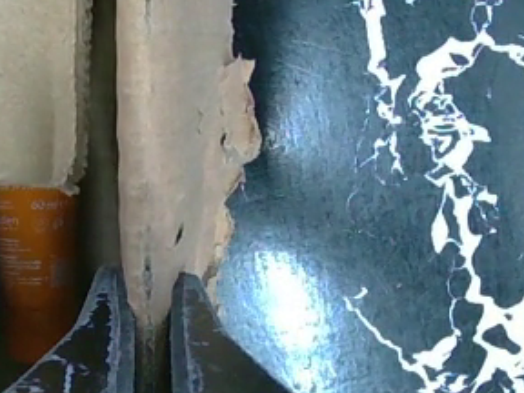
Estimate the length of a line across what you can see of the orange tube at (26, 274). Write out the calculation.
Real size ≈ 2.7 cm
Edges: (0, 275), (75, 274)
Apparent size = √((75 − 0)² + (275 − 274)²) = 75 px
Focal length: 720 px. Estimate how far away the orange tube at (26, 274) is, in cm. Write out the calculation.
Depth = focal length × real size ÷ apparent size = 720 × 2.7 ÷ 75 = 25.9 cm
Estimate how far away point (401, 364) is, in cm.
30.5
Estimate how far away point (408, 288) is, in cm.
29.7
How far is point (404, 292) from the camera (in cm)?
29.7
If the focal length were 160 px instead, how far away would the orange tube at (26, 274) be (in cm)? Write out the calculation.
Depth = focal length × real size ÷ apparent size = 160 × 2.7 ÷ 75 = 5.8 cm
